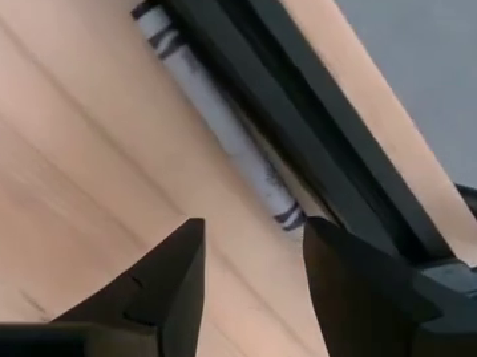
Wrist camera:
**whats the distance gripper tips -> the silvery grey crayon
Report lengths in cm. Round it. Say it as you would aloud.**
Five centimetres.

